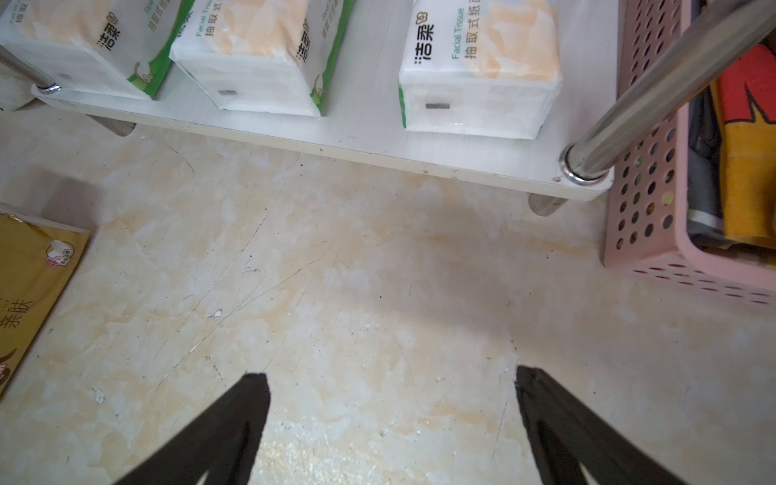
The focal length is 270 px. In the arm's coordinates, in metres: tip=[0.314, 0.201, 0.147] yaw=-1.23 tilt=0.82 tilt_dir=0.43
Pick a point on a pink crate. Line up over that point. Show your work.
Pink crate: pixel (647, 168)
Going straight down, the gripper lands at: (407, 365)
Gap right in the image ≈ 0.179 m
Gap up in the image ≈ 0.128 m
Image right, in the arm's axes = (cos(yaw), sin(yaw)) = (cos(-1.23), sin(-1.23)) = (0.334, -0.942)
Image up, in the arm's axes = (-sin(yaw), cos(yaw)) = (0.942, 0.334)
Move = gap right × image right + gap up × image up = 0.179 × (0.334, -0.942) + 0.128 × (0.942, 0.334) = (0.180, -0.126) m
Goal = tip + move = (0.314, 0.201) + (0.180, -0.126) = (0.494, 0.075) m
Distance to move = √(0.180² + (-0.126)²) = 0.220 m
Already lined up (within 0.02 m)? 0.220 ≥ 0.02, so no
